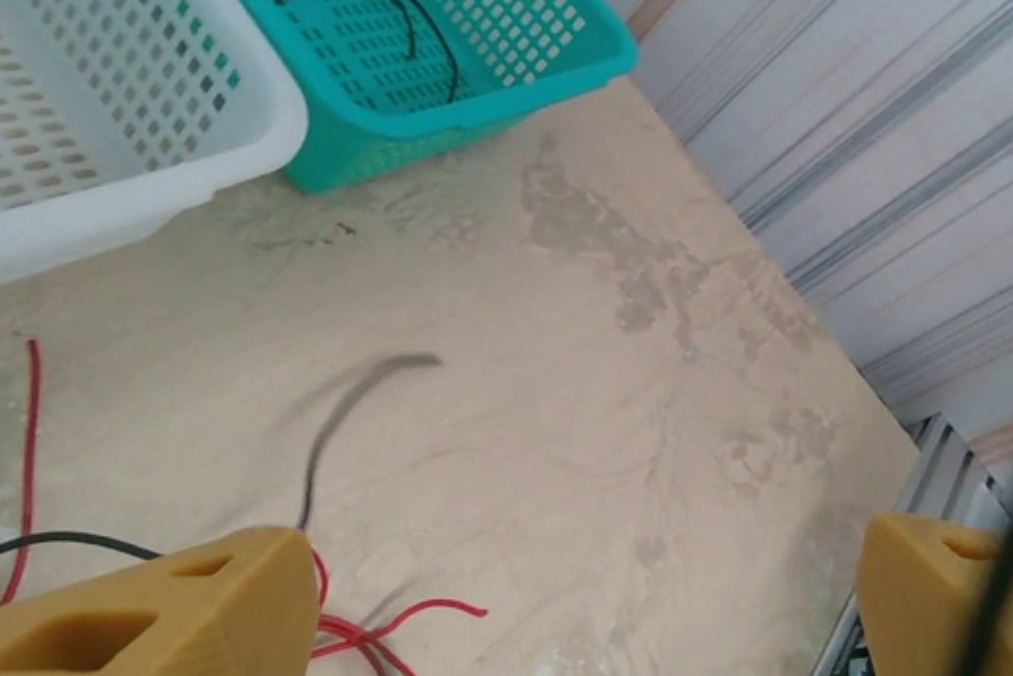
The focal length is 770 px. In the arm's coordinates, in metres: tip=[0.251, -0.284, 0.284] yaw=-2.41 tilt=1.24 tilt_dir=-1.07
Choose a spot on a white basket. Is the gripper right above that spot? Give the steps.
White basket: pixel (120, 91)
Where the gripper would land: below the picture
Gap right in the picture ≈ -0.114 m
Gap up in the picture ≈ 0.265 m
Picture right, in the arm's axes = (cos(yaw), sin(yaw)) = (cos(-2.41), sin(-2.41)) = (-0.744, -0.668)
Picture up, in the arm's axes = (-sin(yaw), cos(yaw)) = (0.668, -0.744)
Move = gap right · picture right + gap up · picture up = -0.114 · (-0.744, -0.668) + 0.265 · (0.668, -0.744) = (0.262, -0.121) m
Target = tip + move = (0.251, -0.284) + (0.262, -0.121) = (0.513, -0.405) m
Length of the move = √(0.262² + (-0.121)²) = 0.289 m
Lined up (within 0.02 m)? 0.289 ≥ 0.02, so no
